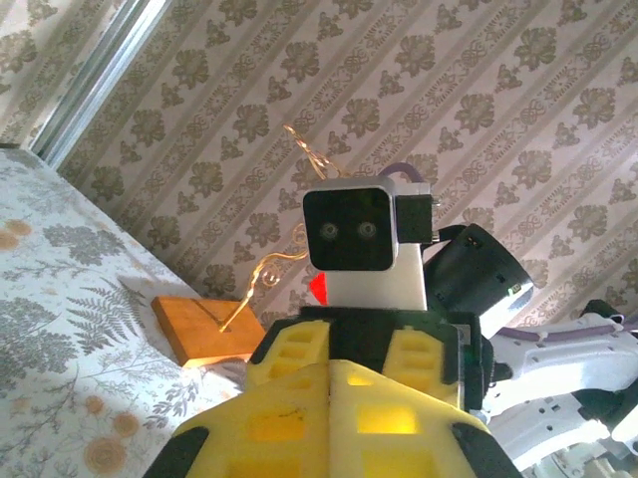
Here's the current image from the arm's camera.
Would you say the point at (255, 404) is behind the point at (44, 70), depth-wise, from the camera's view? Write 1 for yes and 0 for no. 0
Please tell me the depth of the point at (261, 168) as seen from the camera. No need to be exact. Say it as you would aloud. twenty-eight inches
Determine whether the point at (516, 17) or the point at (57, 380) is closer to the camera. the point at (57, 380)
What's the range from the camera to the point at (437, 54)? No need to be exact. Say it as you would aloud. twenty-six inches
Quick one: depth of the point at (392, 241)? No need to be exact. Say it as you would aloud. seven inches
